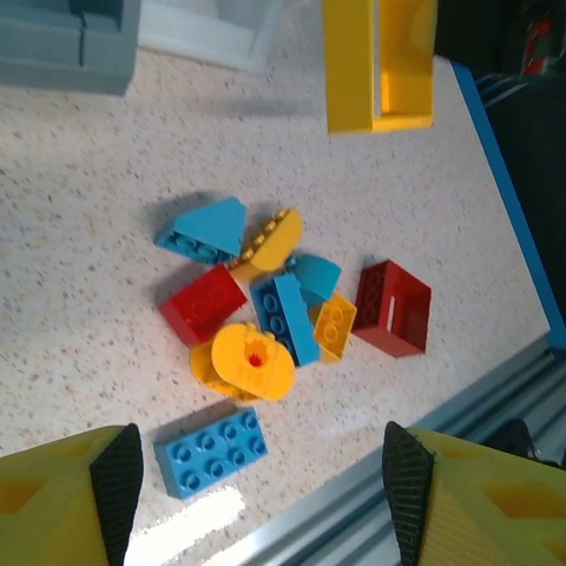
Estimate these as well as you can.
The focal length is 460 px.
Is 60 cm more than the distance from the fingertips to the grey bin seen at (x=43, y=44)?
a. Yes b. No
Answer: a
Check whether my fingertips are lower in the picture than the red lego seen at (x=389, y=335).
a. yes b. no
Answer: a
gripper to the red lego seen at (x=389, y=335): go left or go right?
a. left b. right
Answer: b
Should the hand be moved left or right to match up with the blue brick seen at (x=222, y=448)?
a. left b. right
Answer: a
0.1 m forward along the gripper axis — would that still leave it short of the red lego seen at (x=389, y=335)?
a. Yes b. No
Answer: a
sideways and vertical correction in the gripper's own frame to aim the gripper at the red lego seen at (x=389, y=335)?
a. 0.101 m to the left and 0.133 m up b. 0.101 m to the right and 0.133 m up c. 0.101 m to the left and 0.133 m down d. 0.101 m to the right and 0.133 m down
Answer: d
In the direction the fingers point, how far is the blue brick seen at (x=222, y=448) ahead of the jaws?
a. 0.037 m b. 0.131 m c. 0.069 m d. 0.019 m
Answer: b
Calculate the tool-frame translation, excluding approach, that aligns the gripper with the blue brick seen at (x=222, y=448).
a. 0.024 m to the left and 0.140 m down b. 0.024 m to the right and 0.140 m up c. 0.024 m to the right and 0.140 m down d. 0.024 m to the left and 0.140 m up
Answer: a
